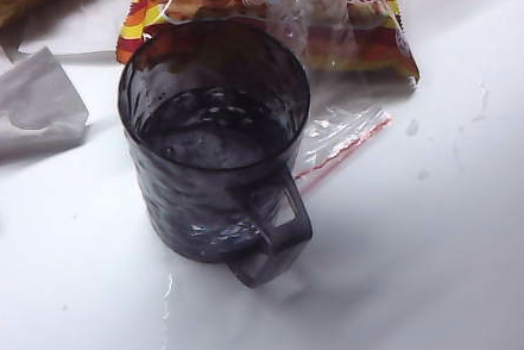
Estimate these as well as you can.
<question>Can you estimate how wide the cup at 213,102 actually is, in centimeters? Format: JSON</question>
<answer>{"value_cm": 6.4}</answer>
